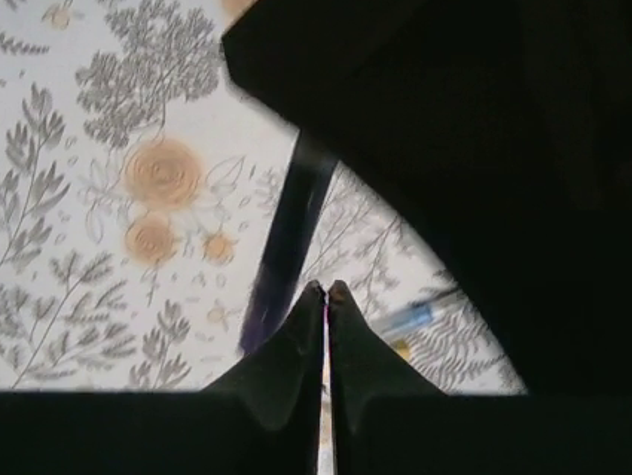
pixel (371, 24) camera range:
93 millimeters
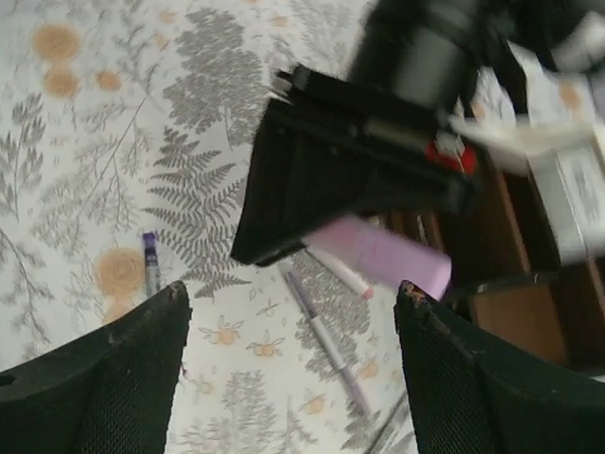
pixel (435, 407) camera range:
110 millimeters
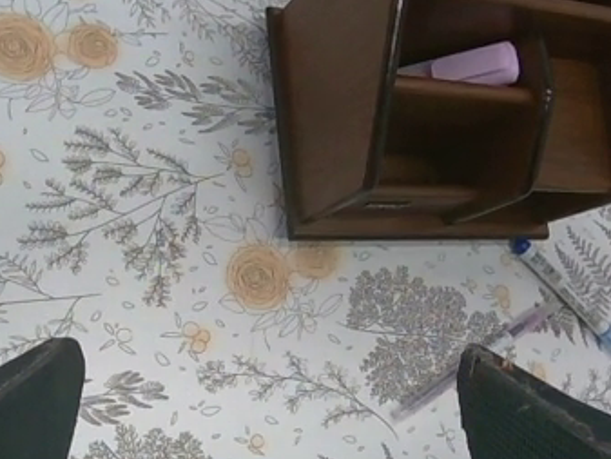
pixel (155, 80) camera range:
412 millimeters
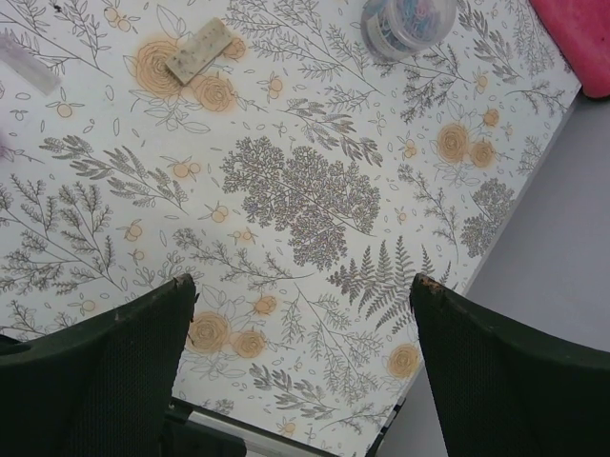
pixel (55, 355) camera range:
71 millimeters
